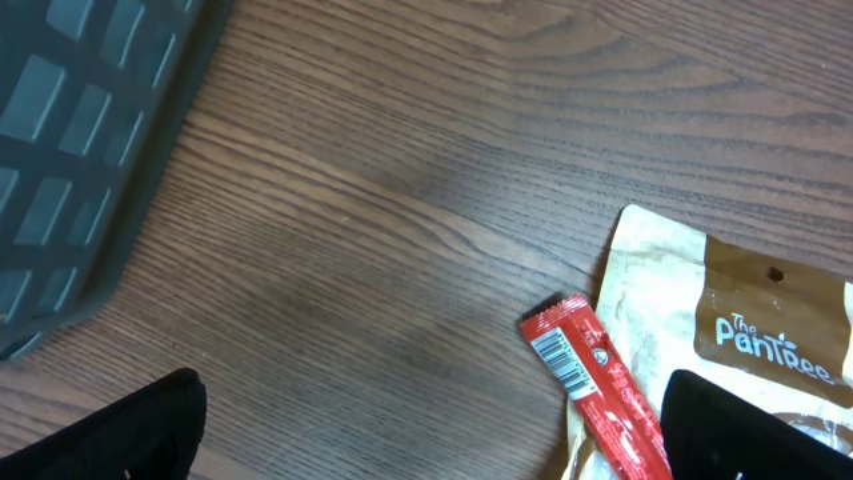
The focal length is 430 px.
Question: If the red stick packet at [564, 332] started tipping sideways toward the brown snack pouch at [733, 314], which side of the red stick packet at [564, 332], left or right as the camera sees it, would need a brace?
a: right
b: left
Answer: a: right

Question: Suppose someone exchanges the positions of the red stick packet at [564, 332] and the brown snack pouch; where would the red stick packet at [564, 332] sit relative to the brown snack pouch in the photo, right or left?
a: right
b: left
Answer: a: right

